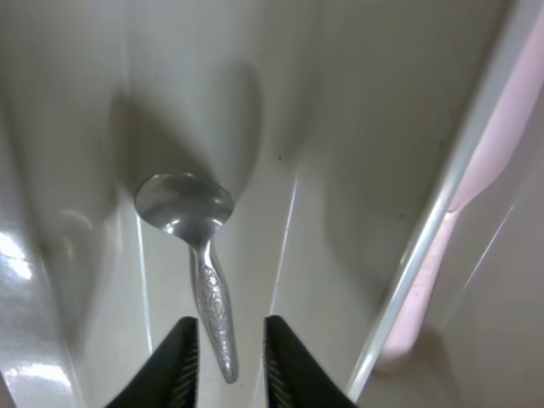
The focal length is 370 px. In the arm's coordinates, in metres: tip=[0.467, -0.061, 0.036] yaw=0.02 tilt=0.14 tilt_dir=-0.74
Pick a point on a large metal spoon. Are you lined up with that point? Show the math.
Large metal spoon: at (184, 204)
Where the gripper would land: (220, 243)
Offset right in the image ≈ -0.011 m
Offset up in the image ≈ 0.018 m
Image right, in the arm's axes = (cos(yaw), sin(yaw)) = (cos(0.02), sin(0.02)) = (1.000, 0.020)
Image up, in the arm's axes = (-sin(yaw), cos(yaw)) = (-0.020, 1.000)
Move = offset right × image right + offset up × image up = -0.011 × (1.000, 0.020) + 0.018 × (-0.020, 1.000) = (-0.011, 0.018) m
New position = tip + move = (0.467, -0.061) + (-0.011, 0.018) = (0.456, -0.043) m
Length of the move = √((-0.011)² + 0.018²) = 0.021 m
Lined up (within 0.02 m)? 0.021 ≥ 0.02, so no
